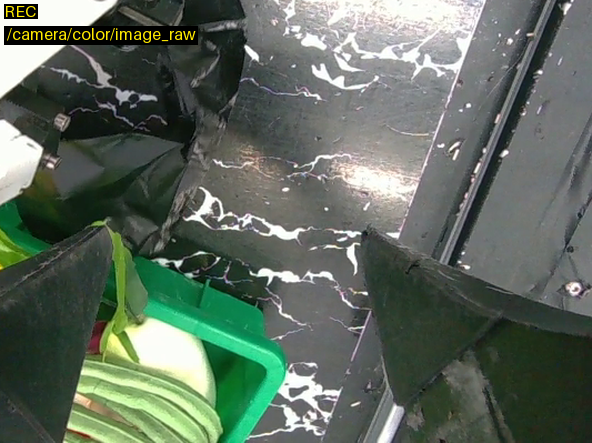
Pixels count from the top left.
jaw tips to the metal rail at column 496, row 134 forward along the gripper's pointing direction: 0.113 meters.
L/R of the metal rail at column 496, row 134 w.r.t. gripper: Right.
